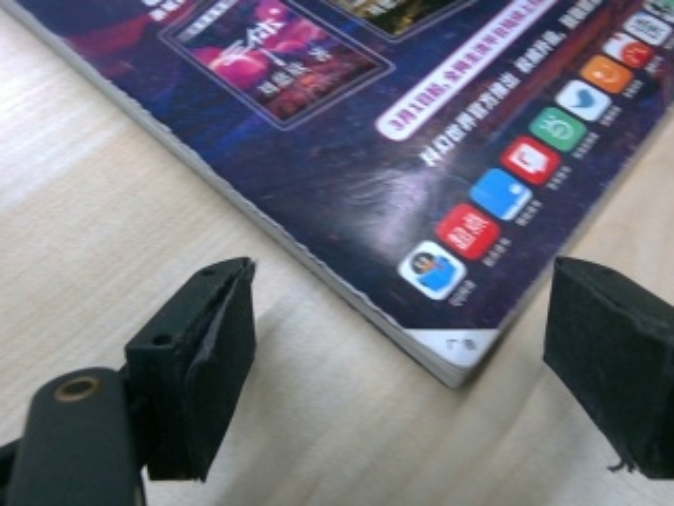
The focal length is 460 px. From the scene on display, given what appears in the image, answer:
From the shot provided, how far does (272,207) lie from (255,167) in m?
0.014

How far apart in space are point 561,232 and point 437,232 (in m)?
0.031

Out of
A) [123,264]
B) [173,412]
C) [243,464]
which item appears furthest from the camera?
[123,264]

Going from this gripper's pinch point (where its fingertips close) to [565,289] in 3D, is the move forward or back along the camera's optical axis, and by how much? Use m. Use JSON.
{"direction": "back", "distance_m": 0.031}

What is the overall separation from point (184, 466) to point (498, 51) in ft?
0.459

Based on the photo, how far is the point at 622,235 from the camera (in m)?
0.120

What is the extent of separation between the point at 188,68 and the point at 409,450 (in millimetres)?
122

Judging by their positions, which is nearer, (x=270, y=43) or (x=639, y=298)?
(x=639, y=298)

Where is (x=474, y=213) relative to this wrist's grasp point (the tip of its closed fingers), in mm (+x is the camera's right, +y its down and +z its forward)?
(19, -18, 2)

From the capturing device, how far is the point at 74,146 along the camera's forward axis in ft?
0.452

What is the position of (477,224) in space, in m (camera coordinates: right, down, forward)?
(0.036, -0.007, 0.114)

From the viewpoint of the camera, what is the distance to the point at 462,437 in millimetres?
100

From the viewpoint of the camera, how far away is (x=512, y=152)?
123mm

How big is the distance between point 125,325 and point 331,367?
5.1cm

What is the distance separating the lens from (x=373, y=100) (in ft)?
0.435

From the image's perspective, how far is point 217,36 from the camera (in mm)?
145

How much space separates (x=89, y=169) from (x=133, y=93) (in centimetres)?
2.5

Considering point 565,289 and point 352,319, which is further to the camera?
point 352,319

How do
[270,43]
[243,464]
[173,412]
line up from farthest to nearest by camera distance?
[270,43] > [243,464] > [173,412]

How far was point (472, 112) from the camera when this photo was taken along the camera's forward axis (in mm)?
130

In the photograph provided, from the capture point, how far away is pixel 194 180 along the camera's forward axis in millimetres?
131

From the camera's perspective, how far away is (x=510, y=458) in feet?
0.320

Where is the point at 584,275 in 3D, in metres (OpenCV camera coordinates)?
(0.044, 0.004, 0.078)

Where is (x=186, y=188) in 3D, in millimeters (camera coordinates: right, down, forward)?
(-42, -18, 130)

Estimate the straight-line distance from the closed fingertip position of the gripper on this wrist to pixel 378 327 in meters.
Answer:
0.013

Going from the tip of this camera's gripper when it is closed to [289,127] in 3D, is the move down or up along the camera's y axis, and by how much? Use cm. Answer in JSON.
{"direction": "up", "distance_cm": 4.3}
